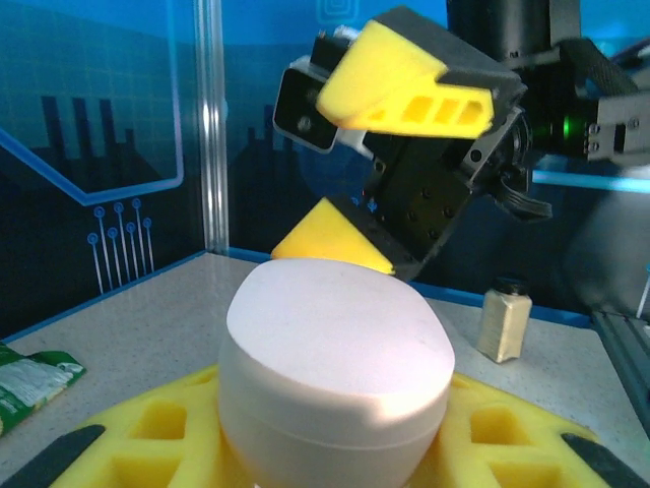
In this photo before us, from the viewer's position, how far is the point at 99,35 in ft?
1.904

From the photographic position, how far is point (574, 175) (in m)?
0.598

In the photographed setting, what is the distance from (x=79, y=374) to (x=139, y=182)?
364 mm

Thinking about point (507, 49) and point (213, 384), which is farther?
point (507, 49)

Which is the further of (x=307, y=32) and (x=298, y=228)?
(x=307, y=32)

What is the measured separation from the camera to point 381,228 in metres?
0.227

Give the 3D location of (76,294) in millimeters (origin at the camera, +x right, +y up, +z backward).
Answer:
(-385, -79, -608)

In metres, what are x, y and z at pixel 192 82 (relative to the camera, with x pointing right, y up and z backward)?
(-0.258, 0.312, -0.764)

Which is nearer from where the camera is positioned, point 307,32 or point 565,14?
point 565,14

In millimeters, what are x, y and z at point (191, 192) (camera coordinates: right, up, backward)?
(-274, 104, -809)

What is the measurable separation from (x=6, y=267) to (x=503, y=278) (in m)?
0.635

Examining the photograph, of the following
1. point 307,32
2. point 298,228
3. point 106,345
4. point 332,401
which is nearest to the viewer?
point 332,401

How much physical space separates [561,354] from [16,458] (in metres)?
0.598

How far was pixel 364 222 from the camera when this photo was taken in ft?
0.742

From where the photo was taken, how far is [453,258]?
70.4 cm

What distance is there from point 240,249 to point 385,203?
695 millimetres

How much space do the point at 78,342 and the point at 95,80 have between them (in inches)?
14.98

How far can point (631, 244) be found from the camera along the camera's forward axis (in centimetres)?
59.2

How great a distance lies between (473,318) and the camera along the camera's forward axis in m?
0.597

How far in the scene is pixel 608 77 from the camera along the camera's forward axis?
0.723 ft

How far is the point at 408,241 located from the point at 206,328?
1.320ft

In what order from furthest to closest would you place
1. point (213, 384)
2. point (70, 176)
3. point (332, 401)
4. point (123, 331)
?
1. point (70, 176)
2. point (123, 331)
3. point (213, 384)
4. point (332, 401)

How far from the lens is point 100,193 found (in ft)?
2.036
